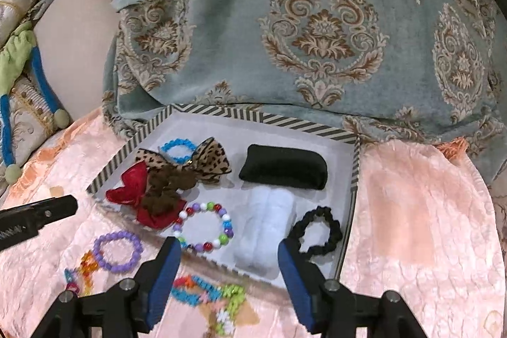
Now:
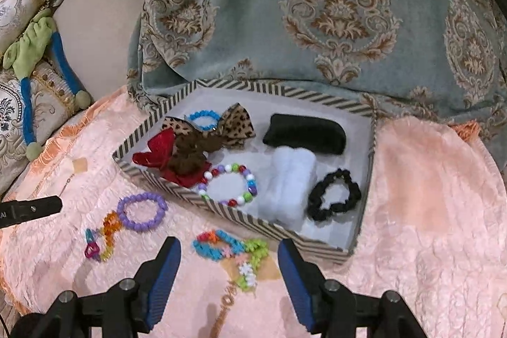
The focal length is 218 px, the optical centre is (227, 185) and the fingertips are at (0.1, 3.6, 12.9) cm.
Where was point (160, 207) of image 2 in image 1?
[135, 248]
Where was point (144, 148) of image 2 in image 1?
[117, 181]
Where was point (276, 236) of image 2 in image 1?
[254, 283]
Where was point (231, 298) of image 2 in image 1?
out of view
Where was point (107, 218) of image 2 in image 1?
[84, 258]
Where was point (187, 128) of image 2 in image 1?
[161, 161]
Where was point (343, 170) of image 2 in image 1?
[323, 207]
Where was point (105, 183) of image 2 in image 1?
[81, 217]
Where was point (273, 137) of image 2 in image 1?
[250, 172]
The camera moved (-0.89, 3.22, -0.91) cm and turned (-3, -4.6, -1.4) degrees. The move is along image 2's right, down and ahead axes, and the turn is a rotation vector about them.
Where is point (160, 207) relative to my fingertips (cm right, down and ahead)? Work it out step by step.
Same point in image 1: (135, 248)
Lens distortion: too large to triangulate
Estimated depth ≈ 24.3 cm
Right of the camera ≈ -7.8 cm
Down from the camera ≈ 2.5 cm
Offset = (right, down, depth) - fingertips = (-7.8, 2.5, 24.3) - (0.1, 3.6, 12.9) = (-7.9, -1.1, 11.4) cm
Would closing now pinch that exact spot? no
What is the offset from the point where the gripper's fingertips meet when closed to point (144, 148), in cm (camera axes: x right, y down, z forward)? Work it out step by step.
Same point in image 1: (117, 181)
Lens distortion: too large to triangulate
Estimated depth ≈ 33.4 cm
Right of the camera ≈ -13.6 cm
Down from the camera ≈ -6.1 cm
Offset = (right, down, depth) - fingertips = (-13.6, -6.1, 33.4) - (0.1, 3.6, 12.9) = (-13.7, -9.7, 20.5) cm
Would closing now pinch that exact spot? no
